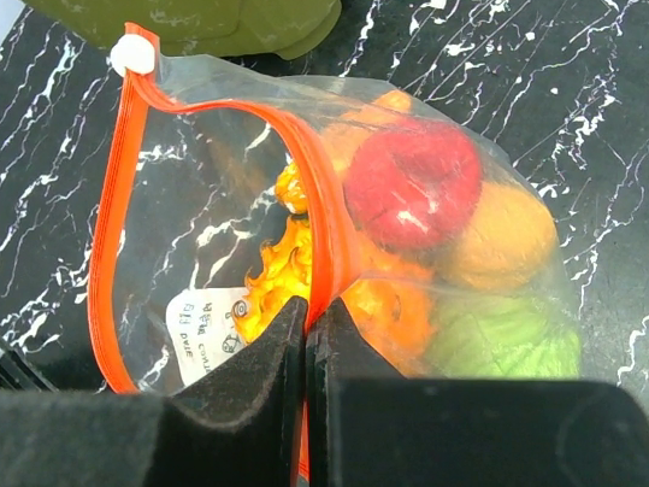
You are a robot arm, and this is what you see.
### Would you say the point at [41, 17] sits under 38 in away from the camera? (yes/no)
yes

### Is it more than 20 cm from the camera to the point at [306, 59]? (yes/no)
yes

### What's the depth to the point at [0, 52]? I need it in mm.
571 mm

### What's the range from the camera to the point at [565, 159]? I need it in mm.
359 mm

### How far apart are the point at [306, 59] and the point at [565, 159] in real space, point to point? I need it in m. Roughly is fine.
0.22 m

